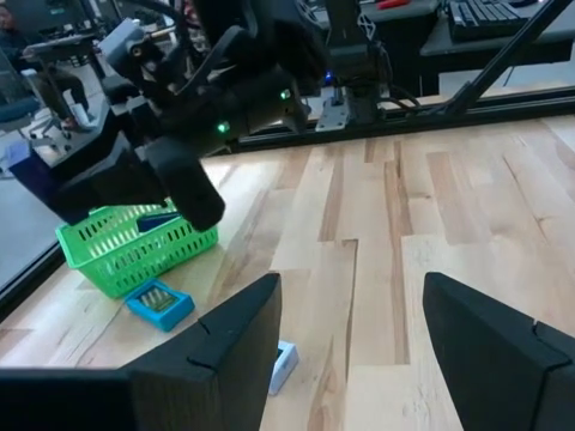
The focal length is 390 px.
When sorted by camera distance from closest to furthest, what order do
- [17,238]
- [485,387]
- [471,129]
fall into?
1. [485,387]
2. [471,129]
3. [17,238]

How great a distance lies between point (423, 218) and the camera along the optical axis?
0.399m

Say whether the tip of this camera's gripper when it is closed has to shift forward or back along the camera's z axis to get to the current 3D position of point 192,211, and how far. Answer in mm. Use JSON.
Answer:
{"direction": "forward", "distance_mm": 157}

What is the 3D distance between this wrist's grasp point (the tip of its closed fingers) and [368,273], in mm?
246

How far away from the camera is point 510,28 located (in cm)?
75.4

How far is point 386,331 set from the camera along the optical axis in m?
0.287

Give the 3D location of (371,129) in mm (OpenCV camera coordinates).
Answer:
(135, -137, 611)

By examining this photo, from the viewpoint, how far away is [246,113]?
1.021ft

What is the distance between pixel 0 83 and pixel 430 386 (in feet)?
14.616

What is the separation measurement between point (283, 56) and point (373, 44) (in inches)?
10.93

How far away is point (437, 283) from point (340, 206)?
36.3 centimetres

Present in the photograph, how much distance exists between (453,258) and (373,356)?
126 millimetres

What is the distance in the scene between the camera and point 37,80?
3.747 m

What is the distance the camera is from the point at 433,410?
0.227m

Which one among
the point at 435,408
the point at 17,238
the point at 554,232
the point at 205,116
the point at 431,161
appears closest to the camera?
the point at 435,408

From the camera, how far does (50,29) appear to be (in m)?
3.633

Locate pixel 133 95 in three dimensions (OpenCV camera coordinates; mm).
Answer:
(-117, -92, 307)

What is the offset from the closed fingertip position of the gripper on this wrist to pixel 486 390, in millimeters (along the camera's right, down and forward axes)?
(19, 14, -37)

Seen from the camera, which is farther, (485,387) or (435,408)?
(435,408)

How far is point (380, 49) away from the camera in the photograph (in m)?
0.554

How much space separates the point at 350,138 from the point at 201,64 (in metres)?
0.369

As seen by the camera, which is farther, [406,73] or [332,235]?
[406,73]

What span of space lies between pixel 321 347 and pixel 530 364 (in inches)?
9.53

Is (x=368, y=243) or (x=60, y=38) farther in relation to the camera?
(x=60, y=38)

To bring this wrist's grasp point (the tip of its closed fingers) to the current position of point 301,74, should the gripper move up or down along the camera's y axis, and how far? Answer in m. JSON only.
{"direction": "up", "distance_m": 0.142}

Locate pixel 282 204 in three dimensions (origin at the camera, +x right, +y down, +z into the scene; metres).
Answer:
(-0.006, -0.014, 0.493)

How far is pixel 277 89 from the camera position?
1.040 feet
